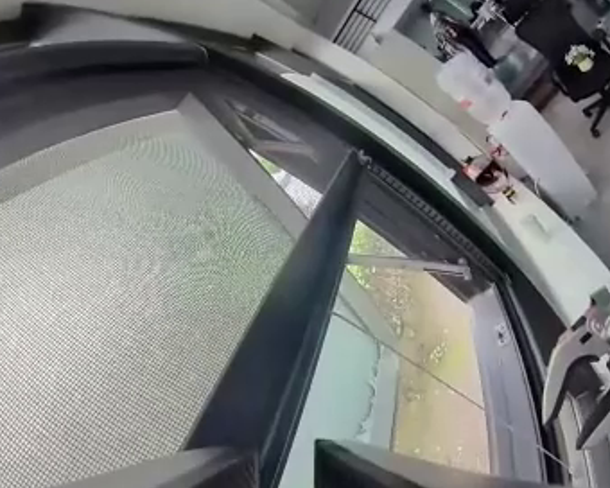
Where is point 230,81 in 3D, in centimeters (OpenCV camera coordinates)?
(-13.8, -32.4, 50.7)

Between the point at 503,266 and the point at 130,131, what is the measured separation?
2.522 ft

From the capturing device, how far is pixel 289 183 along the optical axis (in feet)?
1.94

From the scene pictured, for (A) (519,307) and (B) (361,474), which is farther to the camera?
(A) (519,307)

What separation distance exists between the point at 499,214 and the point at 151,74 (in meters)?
2.28

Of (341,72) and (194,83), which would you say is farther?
(341,72)

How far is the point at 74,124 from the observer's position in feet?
0.97

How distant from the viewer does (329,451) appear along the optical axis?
0.254 feet

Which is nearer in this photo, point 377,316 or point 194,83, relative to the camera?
point 194,83

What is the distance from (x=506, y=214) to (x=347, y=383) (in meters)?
1.98

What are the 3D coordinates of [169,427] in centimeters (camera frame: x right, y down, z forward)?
(-15.1, 19.7, 23.0)

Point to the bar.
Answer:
[305,287]

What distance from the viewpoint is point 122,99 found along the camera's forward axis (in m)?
0.36

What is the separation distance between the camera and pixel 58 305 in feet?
0.71

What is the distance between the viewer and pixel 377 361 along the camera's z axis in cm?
64.1

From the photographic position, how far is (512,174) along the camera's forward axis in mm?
2091

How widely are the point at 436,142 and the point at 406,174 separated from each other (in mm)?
2711

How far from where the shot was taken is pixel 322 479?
3.03 inches
